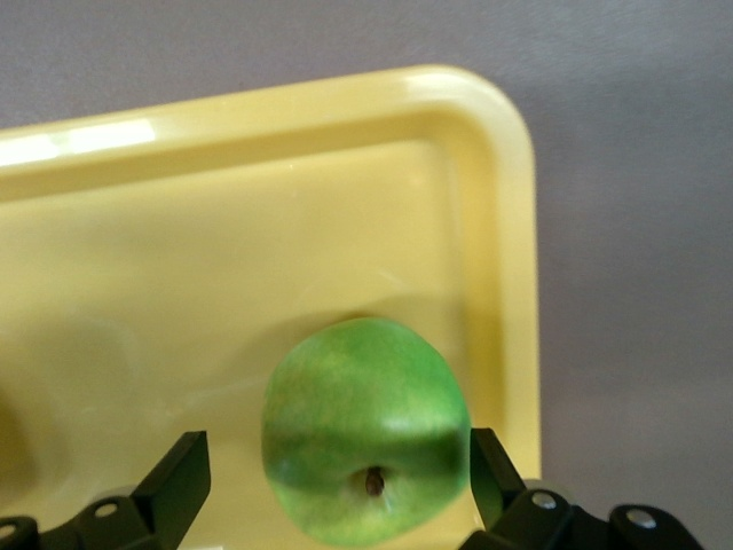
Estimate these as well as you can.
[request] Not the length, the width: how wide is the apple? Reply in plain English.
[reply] The physical width of the apple comes out to 72mm.
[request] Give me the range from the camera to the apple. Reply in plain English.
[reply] From the viewpoint of this photo, the apple is 136mm away.
